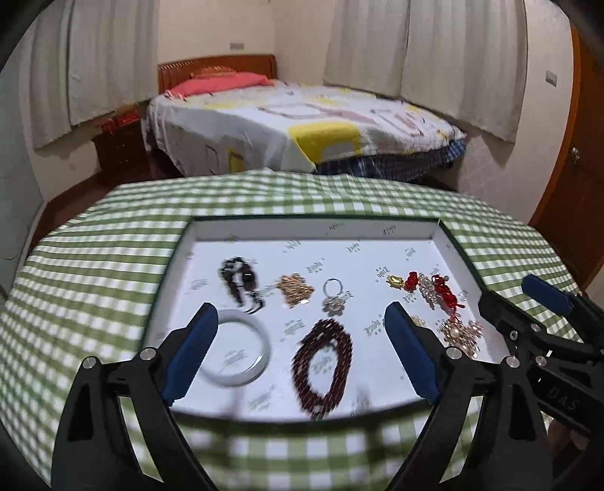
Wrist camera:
Q: Kindly provide the distance between the surface at column 294, row 264 and the surface at column 485, row 263. Use inches. Round it. Digits only.
A: 11
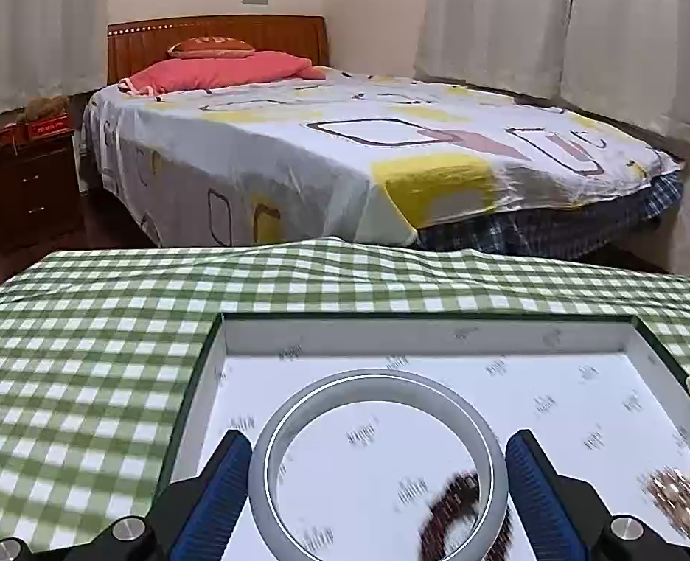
Q: Kindly provide the distance between the surface at column 182, row 71 and the surface at column 417, row 141. Use inches. Round it. Digits only.
A: 61
